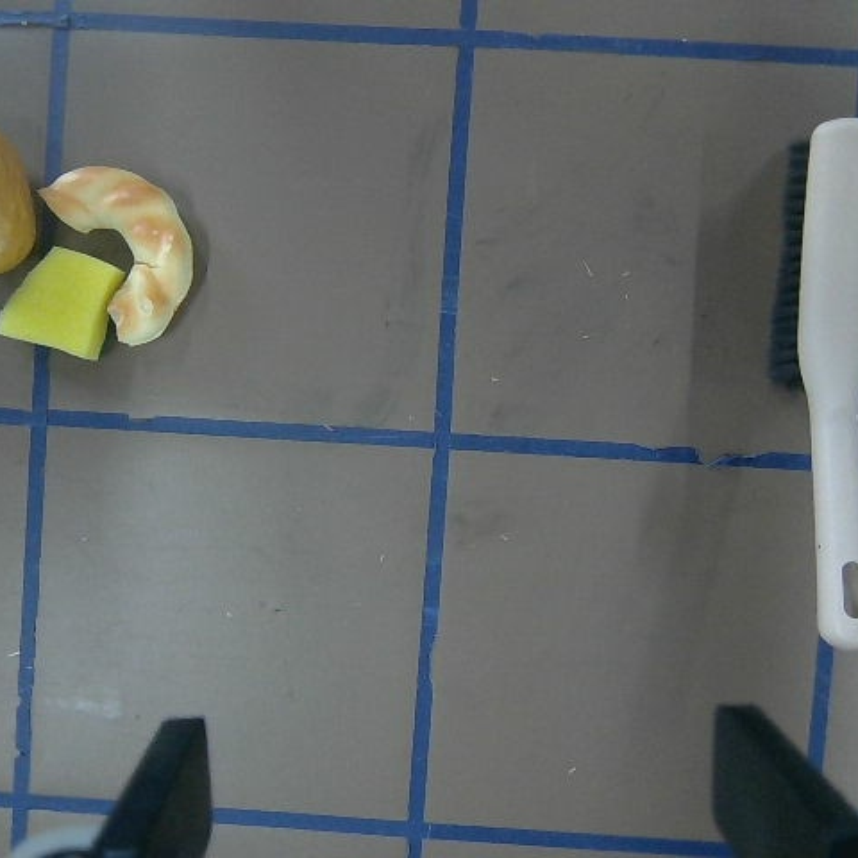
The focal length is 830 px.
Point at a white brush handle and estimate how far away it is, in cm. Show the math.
Pixel: (848, 147)
Edge pixels: (832, 644), (844, 120)
Apparent span = √((844 - 832)² + (644 - 120)²) = 524 px
True span ≈ 27.3 cm
Depth = focal length · true span / apparent span = 830 · 27.3 / 524 = 43.2 cm
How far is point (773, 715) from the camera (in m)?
0.498
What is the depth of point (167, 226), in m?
0.475
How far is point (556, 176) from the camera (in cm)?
48.9
